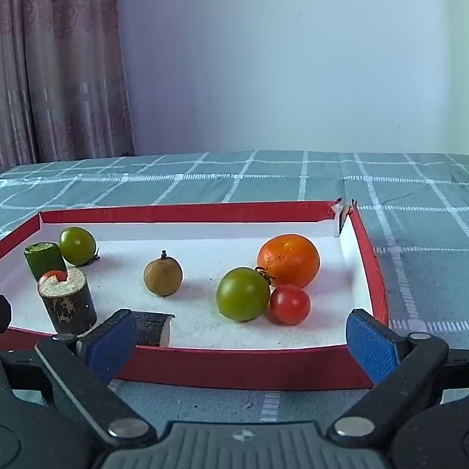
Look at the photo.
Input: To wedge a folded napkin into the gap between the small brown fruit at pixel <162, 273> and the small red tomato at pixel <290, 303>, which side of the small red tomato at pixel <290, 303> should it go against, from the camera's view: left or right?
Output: Left.
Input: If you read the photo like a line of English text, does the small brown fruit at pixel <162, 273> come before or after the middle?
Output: Before.
